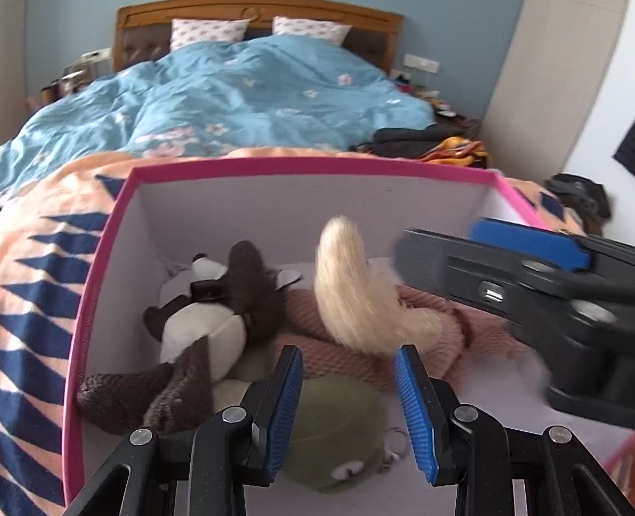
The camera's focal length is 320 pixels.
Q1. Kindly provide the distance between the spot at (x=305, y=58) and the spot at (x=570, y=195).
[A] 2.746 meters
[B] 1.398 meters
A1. [B] 1.398 meters

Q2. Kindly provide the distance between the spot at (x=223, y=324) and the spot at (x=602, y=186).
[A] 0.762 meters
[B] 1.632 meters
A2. [B] 1.632 meters

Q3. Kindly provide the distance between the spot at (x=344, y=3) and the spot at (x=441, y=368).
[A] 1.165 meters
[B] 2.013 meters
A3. [B] 2.013 meters

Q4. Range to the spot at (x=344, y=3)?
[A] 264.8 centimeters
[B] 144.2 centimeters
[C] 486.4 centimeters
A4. [B] 144.2 centimeters

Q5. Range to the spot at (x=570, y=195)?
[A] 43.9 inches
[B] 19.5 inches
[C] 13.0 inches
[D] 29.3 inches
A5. [A] 43.9 inches

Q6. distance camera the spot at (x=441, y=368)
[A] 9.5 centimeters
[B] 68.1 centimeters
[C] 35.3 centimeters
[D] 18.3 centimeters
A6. [D] 18.3 centimeters

